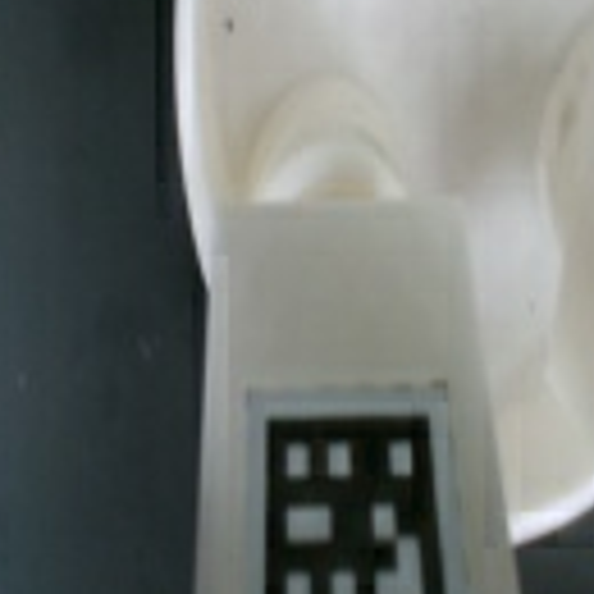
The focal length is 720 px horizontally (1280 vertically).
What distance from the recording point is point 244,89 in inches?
5.29

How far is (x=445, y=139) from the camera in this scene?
142 millimetres

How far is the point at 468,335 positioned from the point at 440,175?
2.26 inches

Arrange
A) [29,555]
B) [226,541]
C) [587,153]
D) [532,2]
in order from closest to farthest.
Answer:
[226,541] → [587,153] → [532,2] → [29,555]

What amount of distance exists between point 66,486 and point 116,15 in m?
0.064

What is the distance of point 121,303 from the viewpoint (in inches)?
6.09

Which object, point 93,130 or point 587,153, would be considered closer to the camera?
point 587,153

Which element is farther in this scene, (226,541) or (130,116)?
(130,116)

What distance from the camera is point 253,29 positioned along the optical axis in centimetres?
13.2

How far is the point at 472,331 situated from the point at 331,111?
52 millimetres

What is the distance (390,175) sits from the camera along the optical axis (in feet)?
0.448

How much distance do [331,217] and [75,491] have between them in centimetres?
9.5

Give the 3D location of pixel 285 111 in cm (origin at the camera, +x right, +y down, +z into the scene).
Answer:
(-0.2, -1.9, 13.6)

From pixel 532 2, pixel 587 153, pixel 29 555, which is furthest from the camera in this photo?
pixel 29 555

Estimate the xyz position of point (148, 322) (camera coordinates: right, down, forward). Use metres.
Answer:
(-0.032, 0.003, 0.156)

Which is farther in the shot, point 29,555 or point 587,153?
point 29,555

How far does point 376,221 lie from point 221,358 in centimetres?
2.4

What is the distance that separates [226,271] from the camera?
9.3 cm

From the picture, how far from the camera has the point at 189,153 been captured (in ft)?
0.370

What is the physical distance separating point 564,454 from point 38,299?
0.356ft

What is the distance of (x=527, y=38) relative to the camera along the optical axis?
5.45 inches

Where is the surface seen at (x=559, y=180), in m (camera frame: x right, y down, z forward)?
(0.051, -0.013, 0.139)

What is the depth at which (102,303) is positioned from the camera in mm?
155
